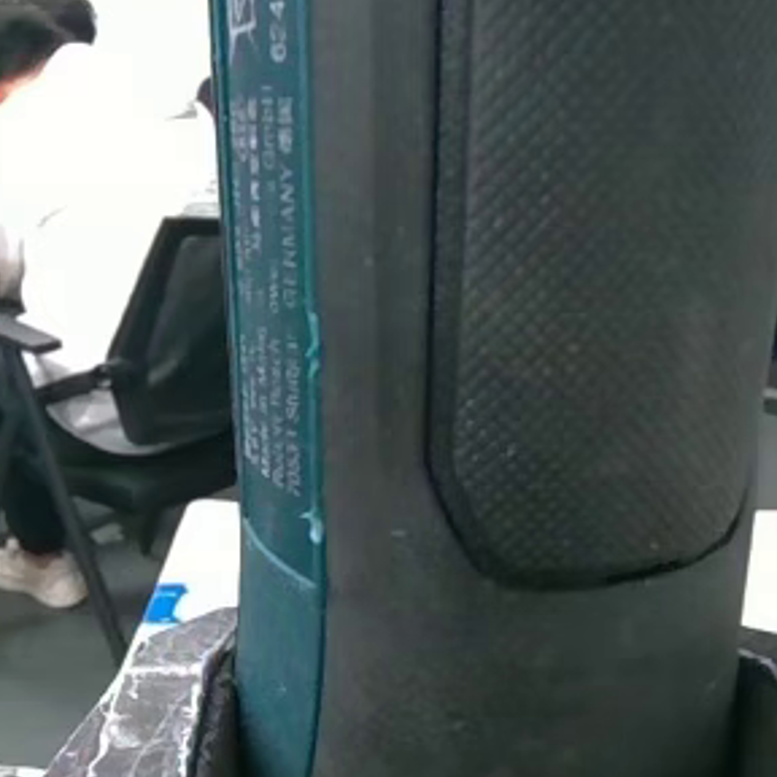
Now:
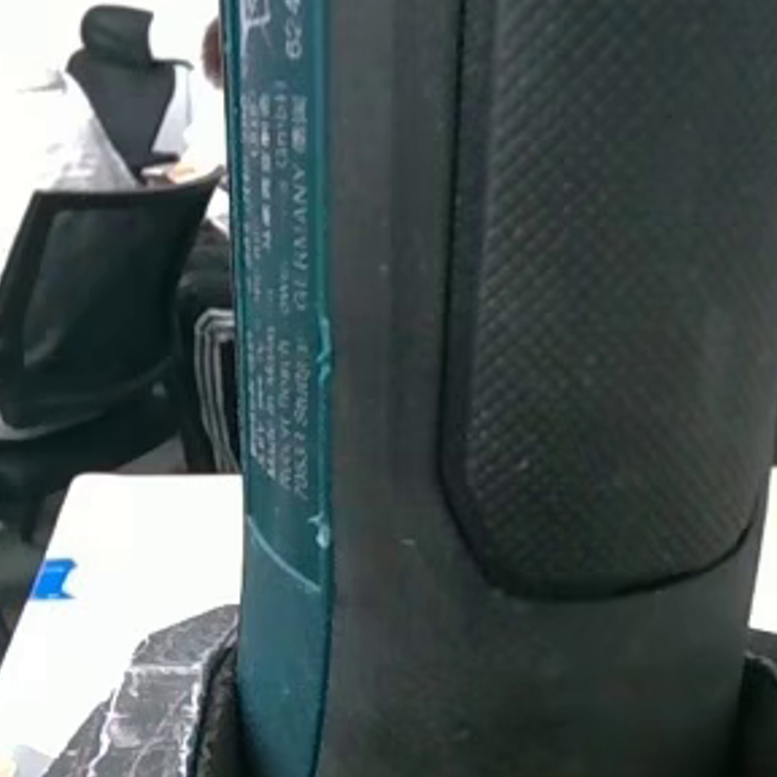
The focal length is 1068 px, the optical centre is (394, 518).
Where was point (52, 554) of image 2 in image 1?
[166, 579]
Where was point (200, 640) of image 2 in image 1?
on the gripper
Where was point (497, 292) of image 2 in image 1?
moved
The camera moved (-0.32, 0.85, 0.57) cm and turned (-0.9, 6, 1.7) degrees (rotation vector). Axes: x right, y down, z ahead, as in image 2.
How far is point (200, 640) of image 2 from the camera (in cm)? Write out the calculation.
Match in image 1: it moves with the camera, so can't triangulate
Depth by eye ≈ 8.3 cm
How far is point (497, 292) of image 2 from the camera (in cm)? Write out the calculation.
Match in image 1: it moved, so can't triangulate
Depth by eye ≈ 5.7 cm
